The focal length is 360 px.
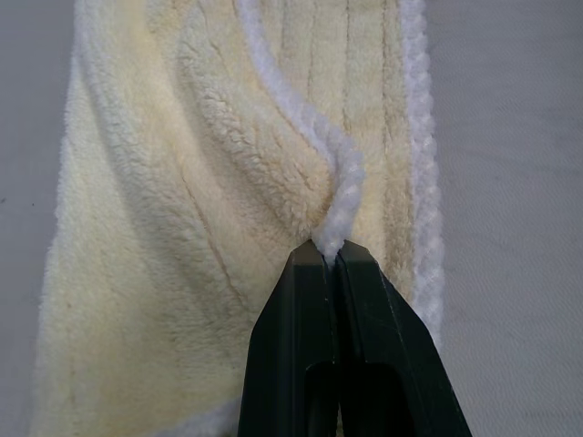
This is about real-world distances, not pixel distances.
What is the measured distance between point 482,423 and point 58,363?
4.50 inches

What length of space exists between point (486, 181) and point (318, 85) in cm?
5.6

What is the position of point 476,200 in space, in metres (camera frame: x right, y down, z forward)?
(0.050, -0.005, 0.096)

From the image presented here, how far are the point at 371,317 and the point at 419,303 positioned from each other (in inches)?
1.19

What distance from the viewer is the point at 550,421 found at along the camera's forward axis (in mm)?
82

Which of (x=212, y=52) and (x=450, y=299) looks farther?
(x=212, y=52)

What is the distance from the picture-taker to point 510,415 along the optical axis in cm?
8.4

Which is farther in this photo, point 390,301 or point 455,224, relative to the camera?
point 455,224

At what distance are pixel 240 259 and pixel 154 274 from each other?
0.028 metres

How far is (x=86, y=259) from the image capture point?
0.113 metres

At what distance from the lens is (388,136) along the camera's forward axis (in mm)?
101

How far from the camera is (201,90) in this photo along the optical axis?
111 millimetres

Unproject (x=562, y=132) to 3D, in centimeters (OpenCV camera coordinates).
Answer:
(7.7, -2.5, 10.1)

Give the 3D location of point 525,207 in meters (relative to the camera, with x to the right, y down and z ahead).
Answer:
(0.063, -0.004, 0.096)

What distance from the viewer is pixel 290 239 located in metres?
0.094

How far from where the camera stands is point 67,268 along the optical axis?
4.46 inches

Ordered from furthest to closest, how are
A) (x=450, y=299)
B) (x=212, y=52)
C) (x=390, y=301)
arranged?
(x=212, y=52) > (x=450, y=299) > (x=390, y=301)

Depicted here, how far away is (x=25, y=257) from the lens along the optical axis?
0.124m

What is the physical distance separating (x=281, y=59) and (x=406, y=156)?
1.99 inches

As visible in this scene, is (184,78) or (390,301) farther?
(184,78)

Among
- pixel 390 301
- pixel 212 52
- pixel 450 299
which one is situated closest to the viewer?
pixel 390 301

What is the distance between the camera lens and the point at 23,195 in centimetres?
13.7

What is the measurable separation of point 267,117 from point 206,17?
47 millimetres
